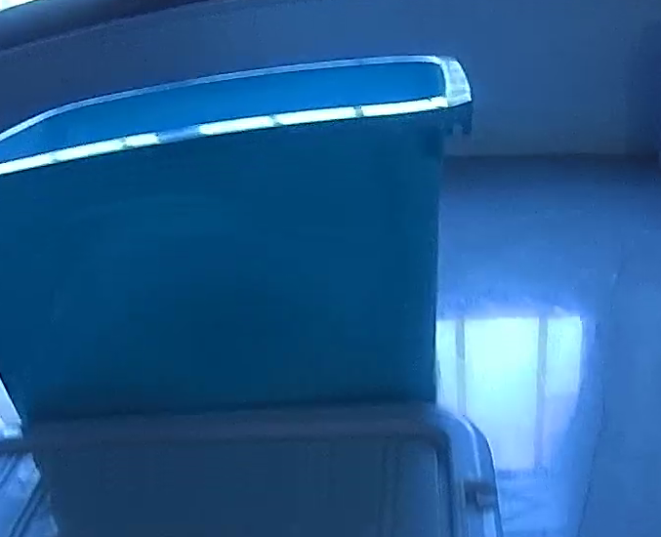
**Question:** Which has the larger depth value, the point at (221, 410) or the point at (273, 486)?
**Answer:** The point at (221, 410)

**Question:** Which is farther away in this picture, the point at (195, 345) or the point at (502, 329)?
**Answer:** The point at (502, 329)

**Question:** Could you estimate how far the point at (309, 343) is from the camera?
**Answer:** Around 383 millimeters

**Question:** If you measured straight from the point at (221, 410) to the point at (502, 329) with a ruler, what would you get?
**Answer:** Around 208 millimeters

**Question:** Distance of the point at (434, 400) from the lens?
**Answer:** Around 408 millimeters

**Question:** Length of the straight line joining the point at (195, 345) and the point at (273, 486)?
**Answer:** Around 91 millimeters

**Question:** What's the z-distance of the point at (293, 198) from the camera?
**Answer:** Around 345 millimeters

